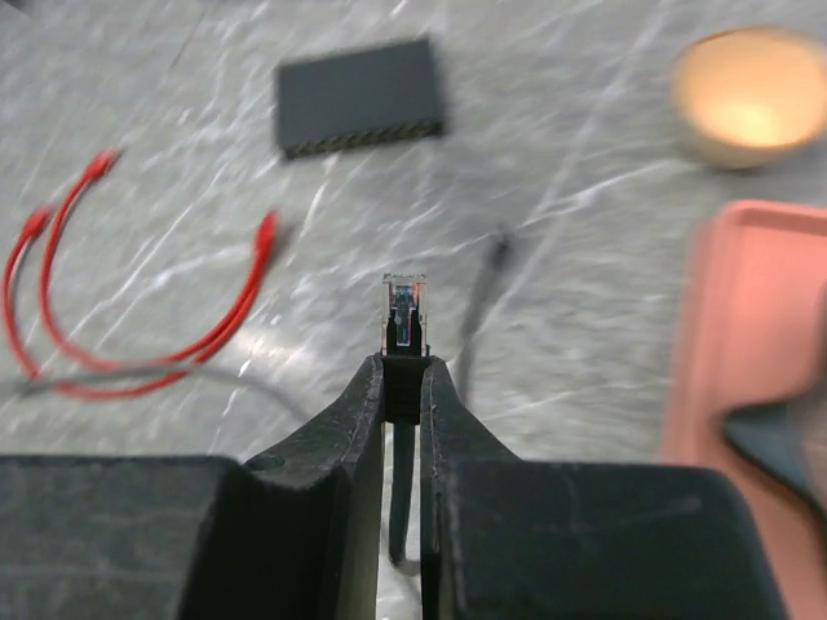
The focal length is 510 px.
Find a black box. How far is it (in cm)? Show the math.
Pixel: (366, 97)
Edge pixels: (278, 111), (438, 85)
Span in pixels = √((438 − 278)² + (111 − 85)²) = 162 px
Real span ≈ 15.1 cm
Depth = focal length × real span / span in pixels = 510 × 15.1 / 162 = 47.5 cm
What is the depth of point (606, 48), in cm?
48.2
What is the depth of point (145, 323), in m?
0.446
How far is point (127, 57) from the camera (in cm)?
56.4
